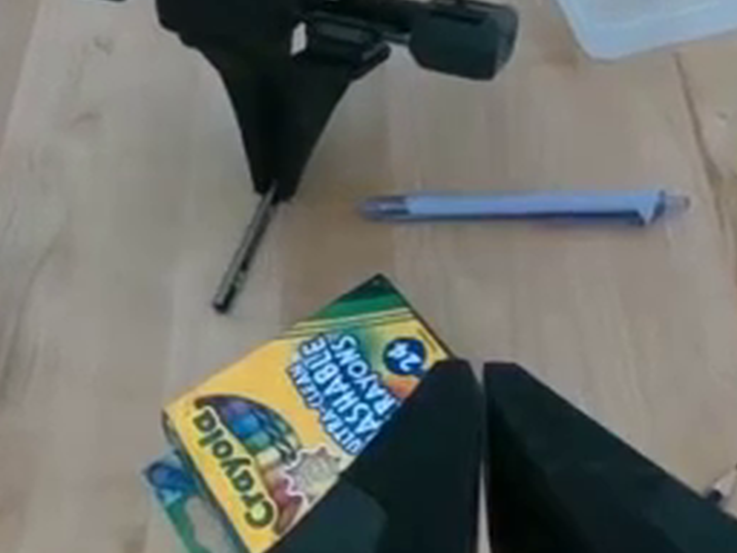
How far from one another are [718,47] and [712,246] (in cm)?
11.7

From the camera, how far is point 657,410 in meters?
0.350

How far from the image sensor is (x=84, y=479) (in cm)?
35.9

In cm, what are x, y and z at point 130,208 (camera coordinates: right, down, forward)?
(-10.7, -3.1, 42.4)

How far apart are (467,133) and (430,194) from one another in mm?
38

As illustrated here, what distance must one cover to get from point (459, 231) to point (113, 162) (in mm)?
167

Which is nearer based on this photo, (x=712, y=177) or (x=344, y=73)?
(x=344, y=73)

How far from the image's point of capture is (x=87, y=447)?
1.200 feet

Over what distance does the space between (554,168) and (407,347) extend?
12.1 centimetres

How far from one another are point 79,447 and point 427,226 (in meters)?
0.167

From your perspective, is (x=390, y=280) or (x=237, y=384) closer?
(x=237, y=384)

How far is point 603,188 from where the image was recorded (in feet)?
1.328

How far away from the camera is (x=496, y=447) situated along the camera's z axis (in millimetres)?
91

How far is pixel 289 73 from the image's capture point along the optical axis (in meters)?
0.367

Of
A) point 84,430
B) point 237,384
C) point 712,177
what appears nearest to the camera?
point 237,384

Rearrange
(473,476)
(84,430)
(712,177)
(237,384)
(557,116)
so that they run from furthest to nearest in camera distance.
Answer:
(557,116) > (712,177) > (84,430) > (237,384) > (473,476)

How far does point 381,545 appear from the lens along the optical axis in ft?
0.214

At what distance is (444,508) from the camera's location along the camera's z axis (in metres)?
0.071

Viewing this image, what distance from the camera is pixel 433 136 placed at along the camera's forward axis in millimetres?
430

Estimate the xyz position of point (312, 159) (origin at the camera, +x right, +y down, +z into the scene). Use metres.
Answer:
(-0.025, -0.054, 0.429)

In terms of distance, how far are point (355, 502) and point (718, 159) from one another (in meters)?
0.376

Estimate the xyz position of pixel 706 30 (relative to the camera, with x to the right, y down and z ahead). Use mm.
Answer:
(163, -119, 440)

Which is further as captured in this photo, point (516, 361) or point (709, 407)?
point (516, 361)
